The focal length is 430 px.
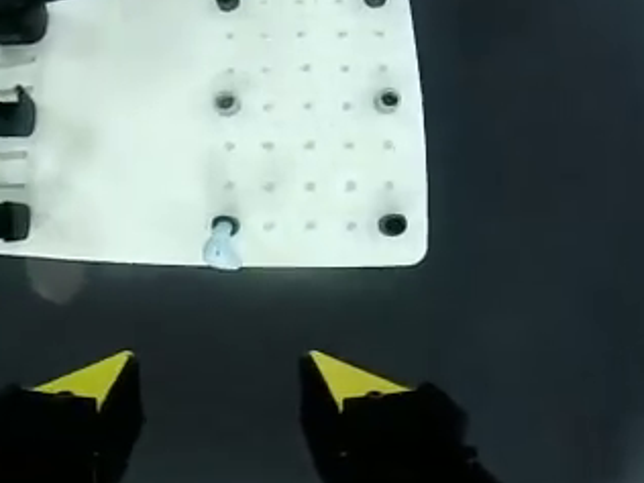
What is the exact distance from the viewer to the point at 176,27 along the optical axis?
202 millimetres

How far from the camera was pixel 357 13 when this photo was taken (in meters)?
0.207

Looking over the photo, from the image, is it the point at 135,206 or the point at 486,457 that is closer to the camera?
the point at 135,206

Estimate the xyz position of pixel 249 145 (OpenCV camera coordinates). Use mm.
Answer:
(-35, -47, 207)

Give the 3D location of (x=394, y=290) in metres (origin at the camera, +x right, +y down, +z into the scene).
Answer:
(0.038, 0.025, 0.221)

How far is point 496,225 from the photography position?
22.3 cm

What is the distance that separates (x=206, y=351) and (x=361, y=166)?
4.90 inches

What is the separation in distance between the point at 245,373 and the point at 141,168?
0.121m

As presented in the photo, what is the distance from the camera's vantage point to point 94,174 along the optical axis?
0.203 m

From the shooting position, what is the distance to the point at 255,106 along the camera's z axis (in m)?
0.206

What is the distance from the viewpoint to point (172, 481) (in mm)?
222

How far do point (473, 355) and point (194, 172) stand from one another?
18.0 centimetres

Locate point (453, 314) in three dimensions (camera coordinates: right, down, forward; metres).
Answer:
(0.072, 0.040, 0.224)

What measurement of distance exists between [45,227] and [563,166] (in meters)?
0.298

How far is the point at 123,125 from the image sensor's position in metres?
0.202

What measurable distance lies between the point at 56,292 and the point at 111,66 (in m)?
0.134

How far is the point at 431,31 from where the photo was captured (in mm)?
215

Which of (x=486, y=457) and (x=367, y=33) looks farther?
(x=486, y=457)

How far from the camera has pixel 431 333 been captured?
224 mm

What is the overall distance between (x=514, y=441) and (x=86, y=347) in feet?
0.866
